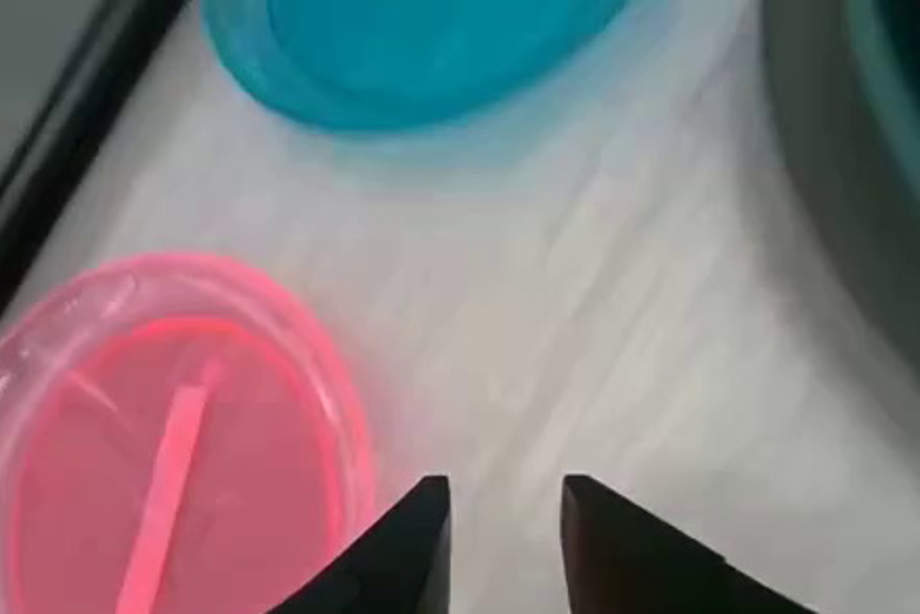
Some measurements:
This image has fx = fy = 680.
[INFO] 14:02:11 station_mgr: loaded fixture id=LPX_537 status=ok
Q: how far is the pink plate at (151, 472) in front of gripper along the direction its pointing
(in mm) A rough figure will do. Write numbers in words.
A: ninety-two millimetres
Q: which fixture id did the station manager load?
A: The loaded fixture id is LPX_537.
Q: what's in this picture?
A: A blurry close-up of a pale surface with a translucent pink round dish at lower left, a blue one at the top, a dark grey curved object on the right, a black bar at upper left and two dark gripper fingers at the bottom.
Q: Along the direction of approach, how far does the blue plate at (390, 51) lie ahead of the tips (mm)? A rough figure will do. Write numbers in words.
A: one hundred forty-three millimetres
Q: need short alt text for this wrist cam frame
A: Open gripper over a pale surface with a pink round dish, a blue one and a dark curved object at the edge.
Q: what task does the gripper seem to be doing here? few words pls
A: Possibly approaching colored dishes
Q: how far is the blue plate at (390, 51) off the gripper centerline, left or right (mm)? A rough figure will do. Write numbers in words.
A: left by twenty-six millimetres
